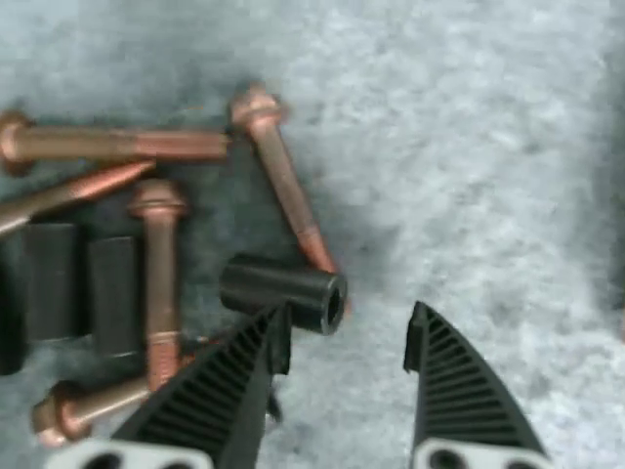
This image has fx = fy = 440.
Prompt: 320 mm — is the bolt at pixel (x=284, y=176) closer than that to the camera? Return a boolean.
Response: True

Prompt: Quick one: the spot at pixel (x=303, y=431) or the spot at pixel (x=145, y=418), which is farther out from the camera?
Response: spot at pixel (x=303, y=431)

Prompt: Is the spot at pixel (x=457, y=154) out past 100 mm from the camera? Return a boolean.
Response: True

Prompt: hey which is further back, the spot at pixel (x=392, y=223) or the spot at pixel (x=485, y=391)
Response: spot at pixel (x=392, y=223)

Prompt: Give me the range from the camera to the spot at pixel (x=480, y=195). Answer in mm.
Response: 143

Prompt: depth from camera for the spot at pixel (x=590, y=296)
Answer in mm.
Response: 143

